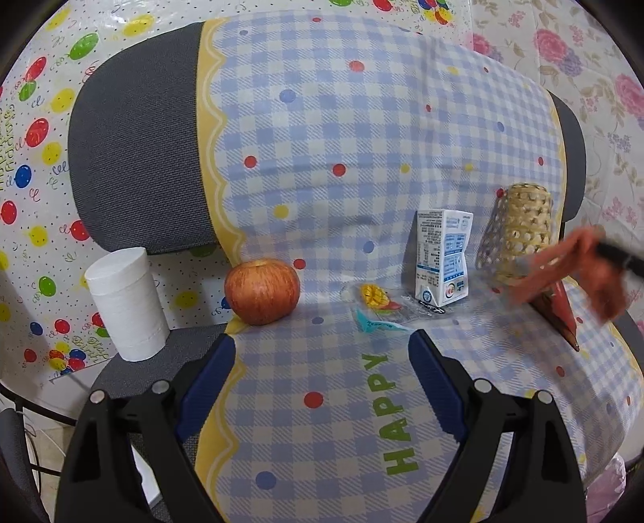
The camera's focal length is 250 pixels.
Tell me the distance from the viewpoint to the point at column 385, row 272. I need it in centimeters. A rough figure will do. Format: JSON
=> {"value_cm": 31}
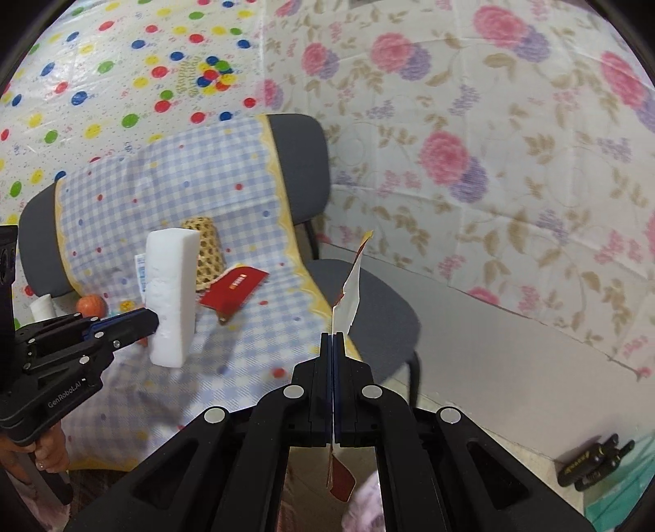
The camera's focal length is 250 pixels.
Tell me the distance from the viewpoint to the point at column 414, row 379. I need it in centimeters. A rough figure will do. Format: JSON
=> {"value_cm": 34}
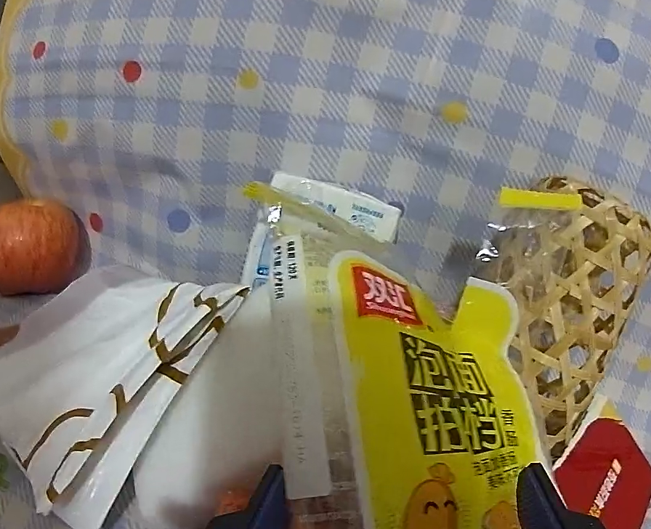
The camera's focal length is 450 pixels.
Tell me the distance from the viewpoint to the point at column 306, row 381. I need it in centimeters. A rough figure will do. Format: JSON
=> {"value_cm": 12}
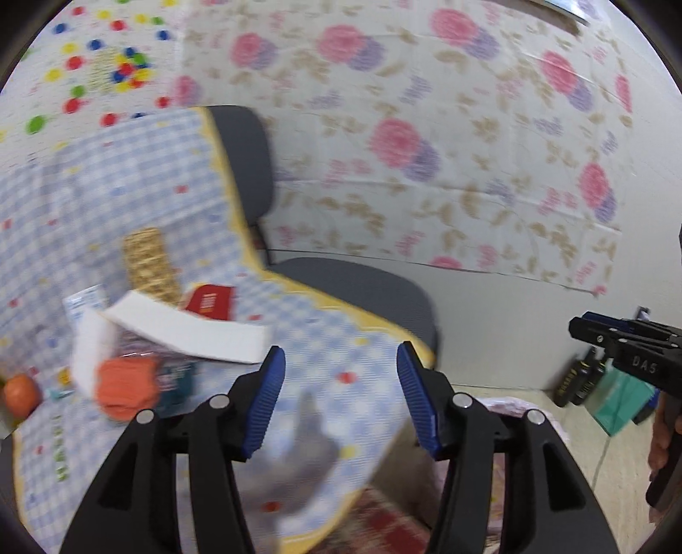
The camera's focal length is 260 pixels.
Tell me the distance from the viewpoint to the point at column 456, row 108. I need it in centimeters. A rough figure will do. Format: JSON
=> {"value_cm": 41}
